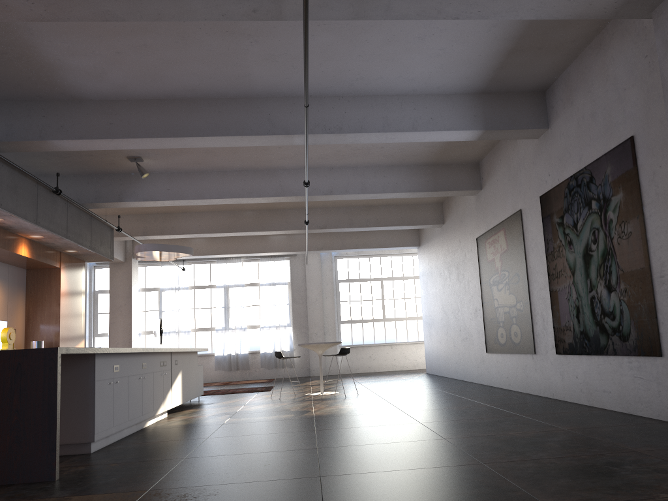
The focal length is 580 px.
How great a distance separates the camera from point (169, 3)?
4.35 meters

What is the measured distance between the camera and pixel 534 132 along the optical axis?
24.8ft

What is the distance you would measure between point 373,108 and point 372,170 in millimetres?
2936

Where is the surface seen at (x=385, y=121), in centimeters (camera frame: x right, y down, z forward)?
(34, -179, 727)

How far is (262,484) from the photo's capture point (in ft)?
12.1

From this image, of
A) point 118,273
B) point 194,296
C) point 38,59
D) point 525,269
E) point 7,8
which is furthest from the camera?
point 194,296

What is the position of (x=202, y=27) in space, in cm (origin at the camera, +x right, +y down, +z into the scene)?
(-151, -228, 558)

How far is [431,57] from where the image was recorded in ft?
21.1

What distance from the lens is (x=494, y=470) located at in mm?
3712

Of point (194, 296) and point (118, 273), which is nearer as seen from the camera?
point (118, 273)

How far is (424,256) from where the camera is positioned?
15.5m

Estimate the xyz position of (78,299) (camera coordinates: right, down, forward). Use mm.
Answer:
(-5065, 651, 10452)

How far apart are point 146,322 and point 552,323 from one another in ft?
44.9

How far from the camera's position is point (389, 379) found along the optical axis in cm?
1376

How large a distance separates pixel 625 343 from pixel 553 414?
1.06 metres

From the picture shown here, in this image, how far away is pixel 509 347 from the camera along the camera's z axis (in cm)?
924

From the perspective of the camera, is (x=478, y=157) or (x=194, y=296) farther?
(x=194, y=296)

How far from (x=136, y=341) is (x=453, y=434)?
12115 mm

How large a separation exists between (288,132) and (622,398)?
4850 mm

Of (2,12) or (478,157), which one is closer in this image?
(2,12)

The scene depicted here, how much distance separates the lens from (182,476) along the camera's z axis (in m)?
4.08

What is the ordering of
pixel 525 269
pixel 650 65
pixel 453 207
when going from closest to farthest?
1. pixel 650 65
2. pixel 525 269
3. pixel 453 207

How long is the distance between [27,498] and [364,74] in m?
5.28
